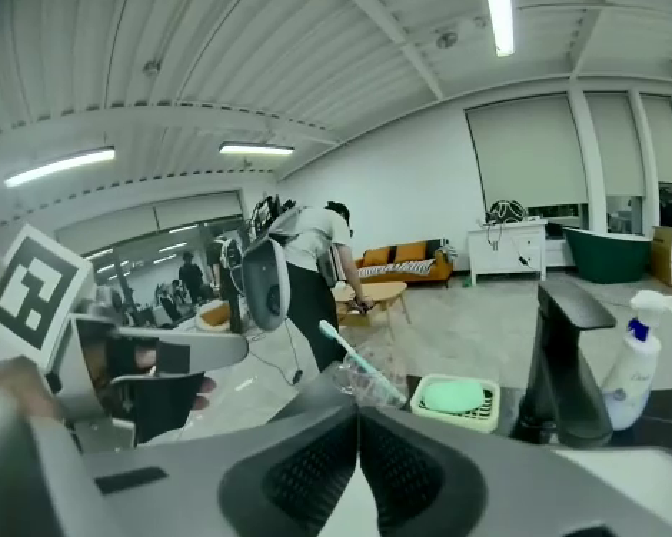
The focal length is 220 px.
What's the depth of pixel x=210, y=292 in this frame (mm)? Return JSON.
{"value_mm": 3999}

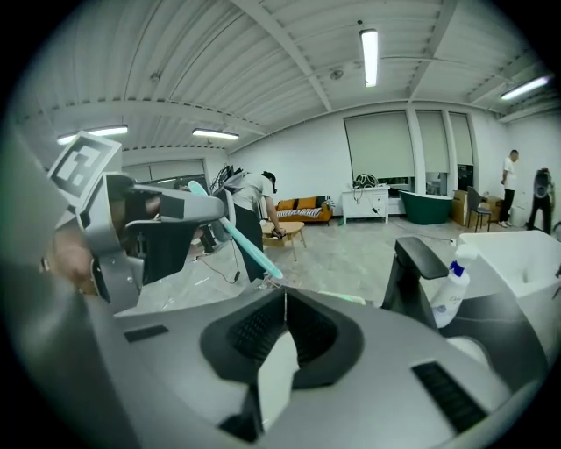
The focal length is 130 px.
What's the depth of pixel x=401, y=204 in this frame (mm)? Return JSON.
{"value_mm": 2479}

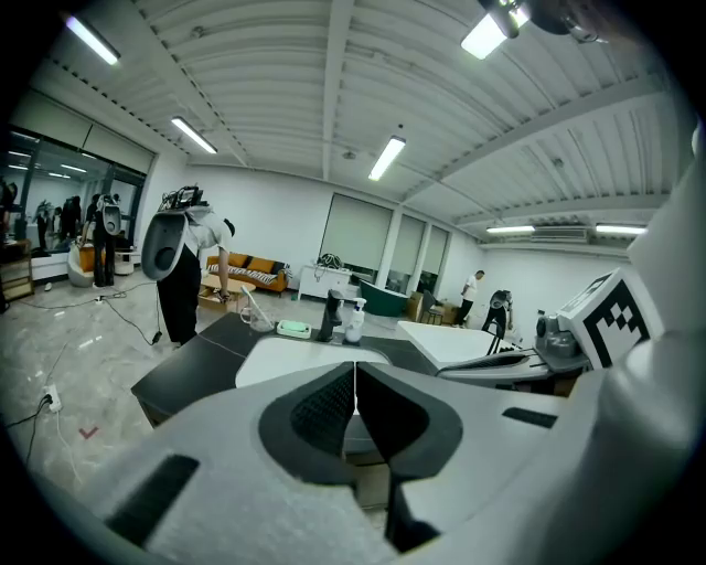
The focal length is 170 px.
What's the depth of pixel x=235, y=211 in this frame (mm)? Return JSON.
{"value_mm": 3260}

